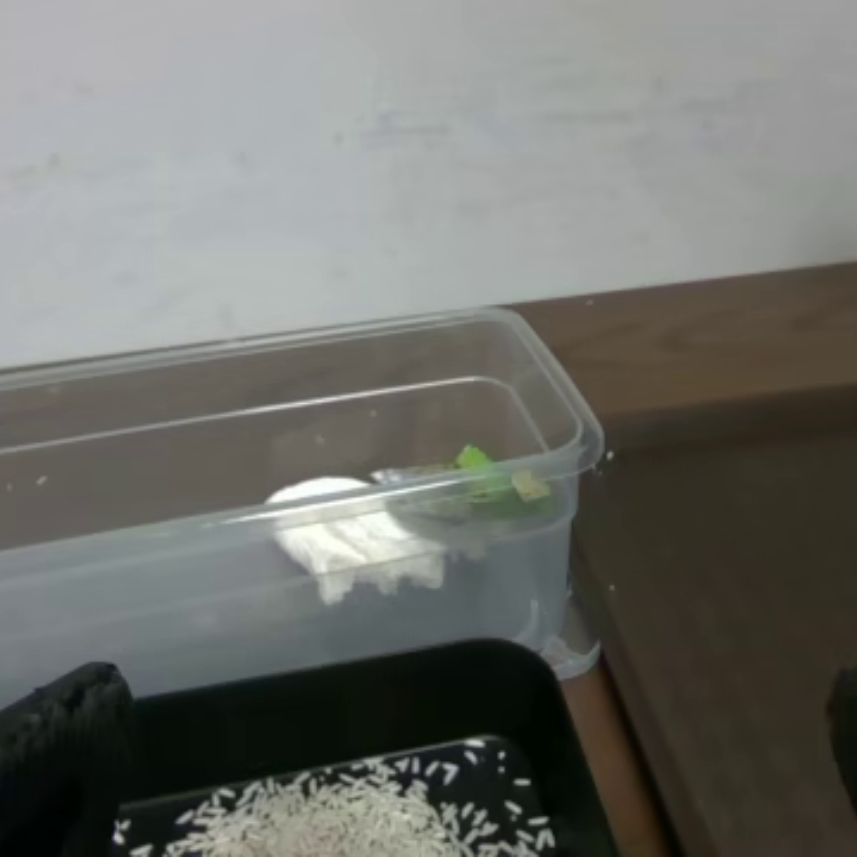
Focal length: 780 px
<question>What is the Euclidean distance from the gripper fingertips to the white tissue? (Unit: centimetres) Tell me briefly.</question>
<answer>My estimate: 16.8 cm.</answer>
